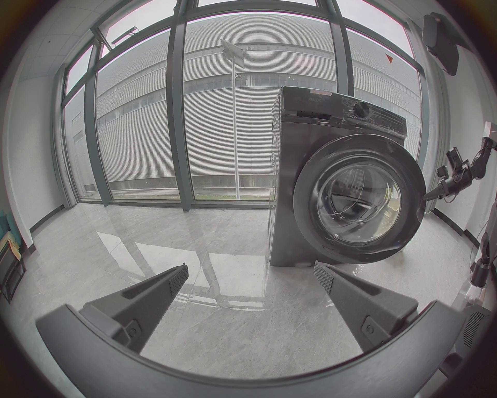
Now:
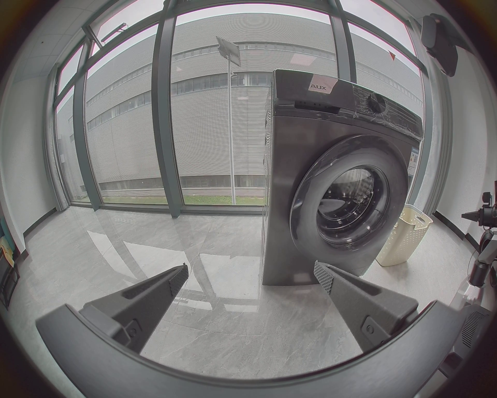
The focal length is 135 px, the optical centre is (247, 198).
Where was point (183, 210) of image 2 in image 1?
[194, 205]
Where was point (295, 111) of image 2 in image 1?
[297, 118]
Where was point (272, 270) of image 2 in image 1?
[279, 250]
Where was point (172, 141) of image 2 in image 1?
[185, 140]
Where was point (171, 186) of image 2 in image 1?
[184, 182]
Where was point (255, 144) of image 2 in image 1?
[258, 144]
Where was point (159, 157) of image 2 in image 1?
[173, 154]
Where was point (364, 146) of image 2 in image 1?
[351, 144]
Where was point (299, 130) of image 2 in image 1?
[300, 133]
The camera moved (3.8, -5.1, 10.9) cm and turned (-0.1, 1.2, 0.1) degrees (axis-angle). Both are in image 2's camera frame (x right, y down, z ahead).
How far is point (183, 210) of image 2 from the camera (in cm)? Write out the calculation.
Same point in image 1: (194, 205)
Lens distortion: small
With the camera's turn undone = (194, 205) rotated by (0.1, -1.2, -0.1) degrees = (191, 205)
Shift in x = 191 - 183 = 8 px, too small to triangulate
Depth by eye: about 123.6 cm
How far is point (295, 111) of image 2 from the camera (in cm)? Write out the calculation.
Same point in image 1: (297, 118)
Lens distortion: too large to triangulate
Depth by eye: about 27.8 cm
